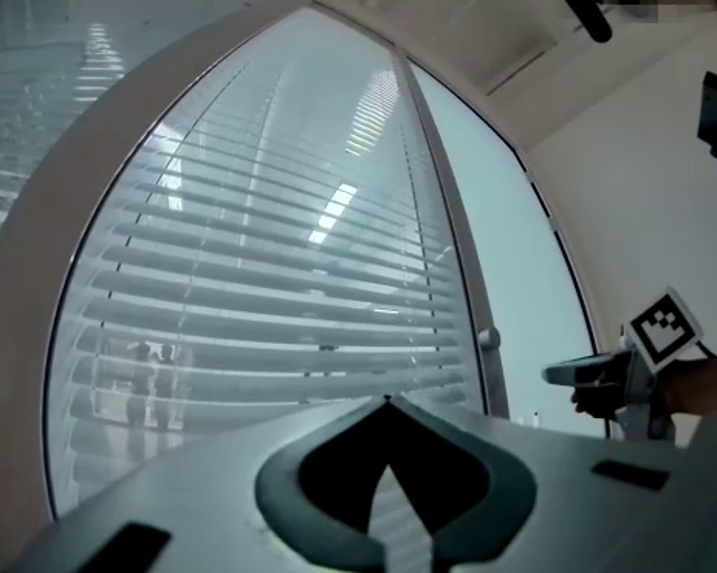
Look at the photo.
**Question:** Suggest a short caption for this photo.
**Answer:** Gripper facing a glass panel with slats

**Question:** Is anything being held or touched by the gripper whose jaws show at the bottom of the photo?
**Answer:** No, nothing can be seen held between its jaws.

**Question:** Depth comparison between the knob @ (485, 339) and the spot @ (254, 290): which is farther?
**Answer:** The knob

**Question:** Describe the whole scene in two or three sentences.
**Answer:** A wide-angle view looks up at a glass panel with pale horizontal slats behind it and bright lights reflected in it. To the right are a plain pale panel and a hand with a device that carries a black-and-white square marker. Part of a grey gripper with a dark opening fills the bottom of the view.

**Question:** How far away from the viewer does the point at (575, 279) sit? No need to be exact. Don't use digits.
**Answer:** Seven hundred seventy-six millimetres

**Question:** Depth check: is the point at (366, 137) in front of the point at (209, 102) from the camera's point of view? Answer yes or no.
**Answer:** No

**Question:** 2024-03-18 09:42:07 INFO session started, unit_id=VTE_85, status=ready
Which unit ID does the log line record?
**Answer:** The log line records the unit ID VTE_85.

